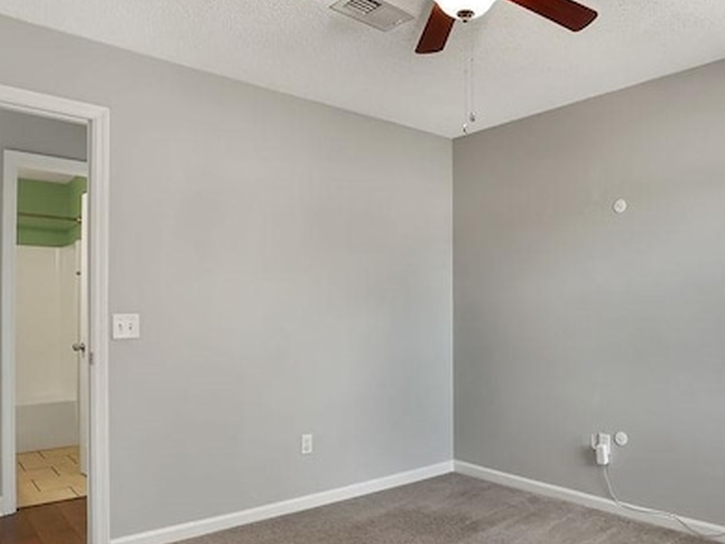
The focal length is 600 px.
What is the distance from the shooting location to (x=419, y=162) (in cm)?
428

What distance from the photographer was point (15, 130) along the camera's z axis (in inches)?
155

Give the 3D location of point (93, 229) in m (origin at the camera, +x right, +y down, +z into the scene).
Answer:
(-1.24, -0.19, 3.03)

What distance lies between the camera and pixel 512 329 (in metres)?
3.93

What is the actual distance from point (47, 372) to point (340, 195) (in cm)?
345

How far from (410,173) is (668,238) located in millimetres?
1805

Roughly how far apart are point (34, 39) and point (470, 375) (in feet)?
10.1

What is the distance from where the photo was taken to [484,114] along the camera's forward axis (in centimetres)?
386

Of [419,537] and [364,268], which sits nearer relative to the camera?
[419,537]

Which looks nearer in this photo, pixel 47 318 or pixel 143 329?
pixel 143 329

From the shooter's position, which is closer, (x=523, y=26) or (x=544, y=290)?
(x=523, y=26)

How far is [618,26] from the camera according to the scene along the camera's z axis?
103 inches

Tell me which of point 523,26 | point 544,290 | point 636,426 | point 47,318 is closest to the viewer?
point 523,26

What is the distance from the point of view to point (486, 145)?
4.20 metres

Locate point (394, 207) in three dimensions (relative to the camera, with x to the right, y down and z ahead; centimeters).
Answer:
(23, -44, 411)

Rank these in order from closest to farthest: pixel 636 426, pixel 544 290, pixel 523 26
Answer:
pixel 523 26 → pixel 636 426 → pixel 544 290

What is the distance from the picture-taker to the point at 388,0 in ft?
8.32

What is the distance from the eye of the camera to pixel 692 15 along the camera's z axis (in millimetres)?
2480

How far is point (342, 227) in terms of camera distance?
12.7 feet

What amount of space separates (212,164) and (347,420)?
1.72m

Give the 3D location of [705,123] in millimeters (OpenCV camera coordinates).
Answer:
(1778, -772, 2950)

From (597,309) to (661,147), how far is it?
3.18ft

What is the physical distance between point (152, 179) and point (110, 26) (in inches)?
27.1
